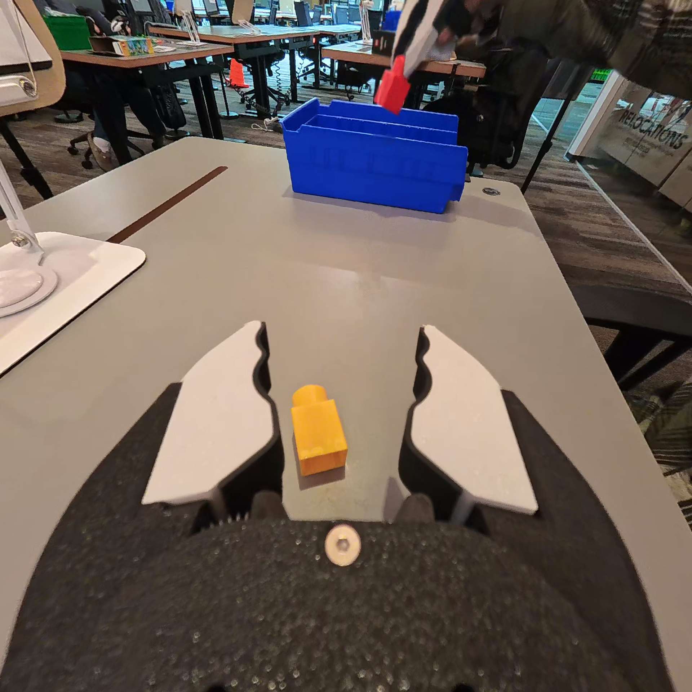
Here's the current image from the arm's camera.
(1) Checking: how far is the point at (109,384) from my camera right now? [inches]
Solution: 9.4 inches.
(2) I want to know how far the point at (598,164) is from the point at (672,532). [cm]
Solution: 441.1 centimeters.
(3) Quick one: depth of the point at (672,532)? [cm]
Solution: 19.4 centimeters.
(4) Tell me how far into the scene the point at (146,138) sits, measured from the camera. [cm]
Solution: 280.6 centimeters.
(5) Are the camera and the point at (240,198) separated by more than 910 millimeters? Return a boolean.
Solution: False
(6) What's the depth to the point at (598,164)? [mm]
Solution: 3149 millimeters.
